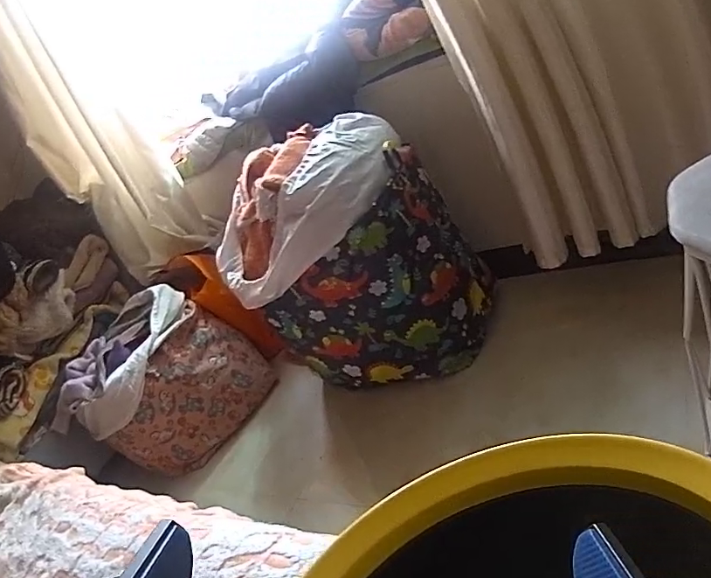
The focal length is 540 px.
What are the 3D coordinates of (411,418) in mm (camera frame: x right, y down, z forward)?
(126, 287, 1168)

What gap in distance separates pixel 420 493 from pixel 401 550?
0.110 ft

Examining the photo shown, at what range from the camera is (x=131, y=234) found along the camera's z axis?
1770 mm

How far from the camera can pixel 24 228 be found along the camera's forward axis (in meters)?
1.68

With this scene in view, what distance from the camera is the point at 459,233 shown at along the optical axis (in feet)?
4.27

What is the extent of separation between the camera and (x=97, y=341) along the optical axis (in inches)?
59.58

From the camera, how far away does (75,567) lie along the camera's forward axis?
39.6 centimetres

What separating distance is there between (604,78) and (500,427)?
745mm

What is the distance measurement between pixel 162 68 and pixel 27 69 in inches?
21.89

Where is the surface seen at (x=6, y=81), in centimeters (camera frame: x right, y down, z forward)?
(-131.5, -85.5, 161.9)

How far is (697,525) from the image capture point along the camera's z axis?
7.73 inches

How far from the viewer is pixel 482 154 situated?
1.24 metres

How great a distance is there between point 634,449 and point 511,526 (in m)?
0.08

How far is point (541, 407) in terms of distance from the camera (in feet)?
3.29

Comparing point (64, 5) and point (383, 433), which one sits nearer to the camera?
point (383, 433)

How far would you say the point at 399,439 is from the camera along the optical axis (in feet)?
3.71

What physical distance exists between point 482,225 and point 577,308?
12.92 inches

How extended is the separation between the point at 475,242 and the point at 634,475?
121.0 cm

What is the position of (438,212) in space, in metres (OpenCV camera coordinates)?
(0.187, -0.178, 1.220)

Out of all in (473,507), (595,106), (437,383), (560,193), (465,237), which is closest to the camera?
(473,507)

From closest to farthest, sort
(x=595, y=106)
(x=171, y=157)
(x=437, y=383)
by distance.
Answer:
(x=595, y=106) < (x=437, y=383) < (x=171, y=157)

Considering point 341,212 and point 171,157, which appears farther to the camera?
point 171,157

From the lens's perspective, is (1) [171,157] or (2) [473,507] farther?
(1) [171,157]
